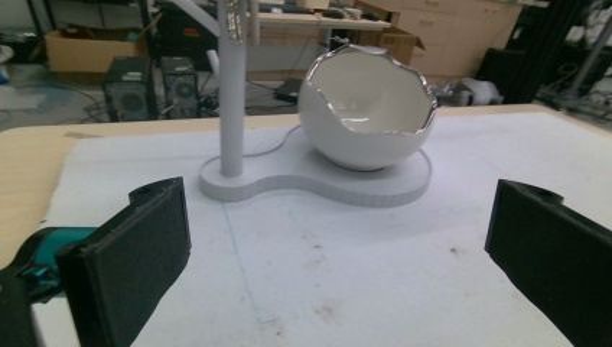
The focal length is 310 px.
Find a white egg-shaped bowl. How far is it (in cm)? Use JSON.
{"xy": [365, 103], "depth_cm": 36.4}
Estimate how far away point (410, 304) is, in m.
0.212
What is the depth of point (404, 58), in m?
2.199
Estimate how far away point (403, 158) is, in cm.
30.1
